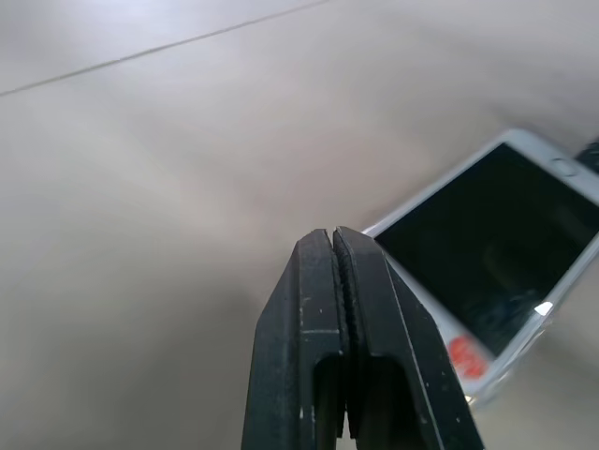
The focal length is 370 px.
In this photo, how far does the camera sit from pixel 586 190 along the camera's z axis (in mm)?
153

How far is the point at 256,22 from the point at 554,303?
21.5cm

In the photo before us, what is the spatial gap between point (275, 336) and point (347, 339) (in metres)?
0.012

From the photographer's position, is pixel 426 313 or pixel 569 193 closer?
pixel 426 313

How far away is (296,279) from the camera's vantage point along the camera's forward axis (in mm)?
72

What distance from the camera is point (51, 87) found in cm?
16.8

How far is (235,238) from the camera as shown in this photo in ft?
0.405

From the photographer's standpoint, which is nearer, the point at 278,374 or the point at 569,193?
the point at 278,374

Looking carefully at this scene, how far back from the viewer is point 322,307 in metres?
0.064

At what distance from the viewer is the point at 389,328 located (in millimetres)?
60

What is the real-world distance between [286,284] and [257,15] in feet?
0.712

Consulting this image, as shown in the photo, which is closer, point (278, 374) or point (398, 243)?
point (278, 374)

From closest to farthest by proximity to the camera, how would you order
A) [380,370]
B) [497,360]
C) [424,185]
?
[380,370], [497,360], [424,185]

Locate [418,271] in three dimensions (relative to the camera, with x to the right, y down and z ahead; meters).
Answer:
(0.039, 0.015, 0.121)

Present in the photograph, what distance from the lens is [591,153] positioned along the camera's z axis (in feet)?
0.554

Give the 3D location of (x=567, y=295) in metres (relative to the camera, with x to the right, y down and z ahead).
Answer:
(0.091, 0.023, 0.123)

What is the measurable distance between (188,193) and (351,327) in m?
0.093

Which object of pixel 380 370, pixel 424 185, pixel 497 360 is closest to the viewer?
pixel 380 370

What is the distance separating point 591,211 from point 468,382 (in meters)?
0.099

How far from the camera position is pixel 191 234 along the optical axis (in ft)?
0.403

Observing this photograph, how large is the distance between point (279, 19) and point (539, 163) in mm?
172

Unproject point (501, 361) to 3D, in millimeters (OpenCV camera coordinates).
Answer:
(58, 39, 105)

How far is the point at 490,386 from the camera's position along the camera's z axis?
0.101 metres
